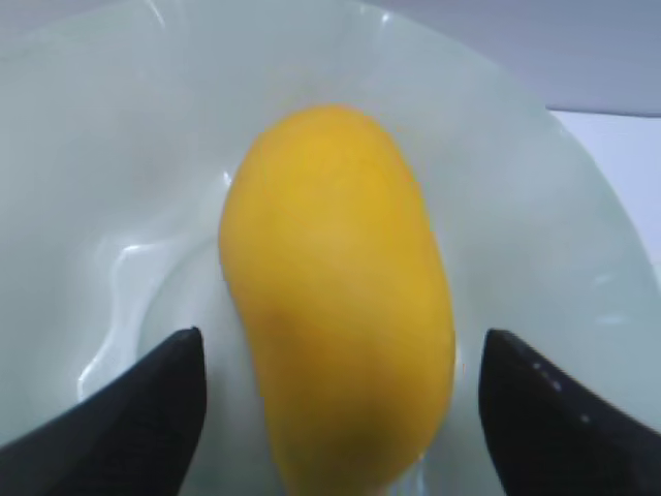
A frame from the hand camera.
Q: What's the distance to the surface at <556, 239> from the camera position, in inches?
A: Around 6.4 inches.
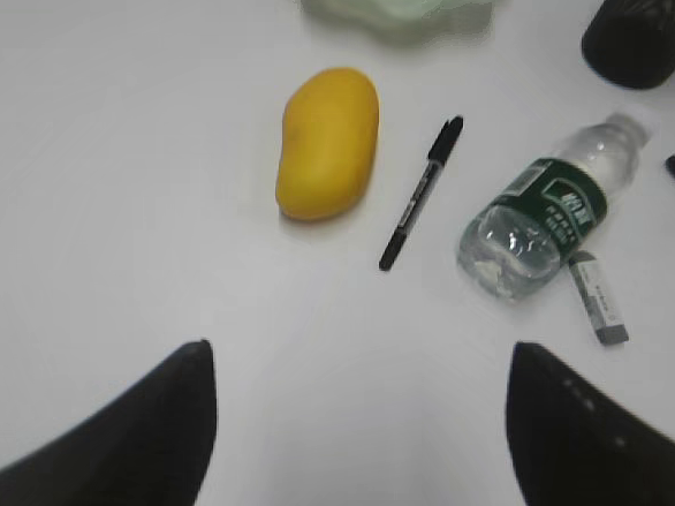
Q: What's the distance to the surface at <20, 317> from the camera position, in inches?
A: Around 13.3 inches.
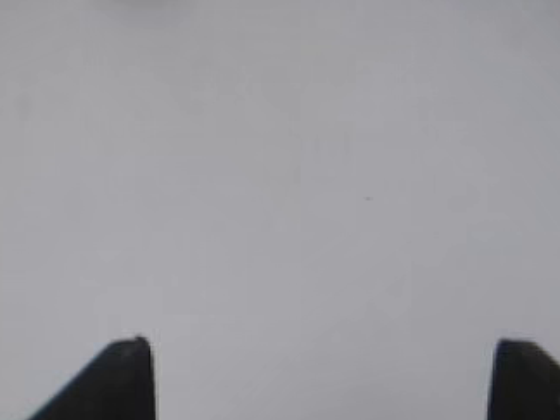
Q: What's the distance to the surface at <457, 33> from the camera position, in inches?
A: Around 16.7 inches.
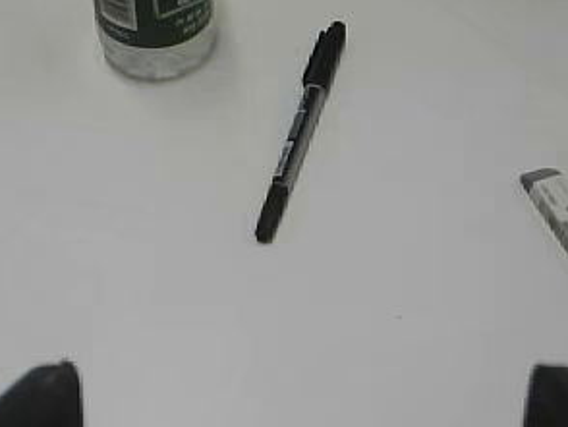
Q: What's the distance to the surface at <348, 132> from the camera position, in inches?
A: Around 18.2 inches.
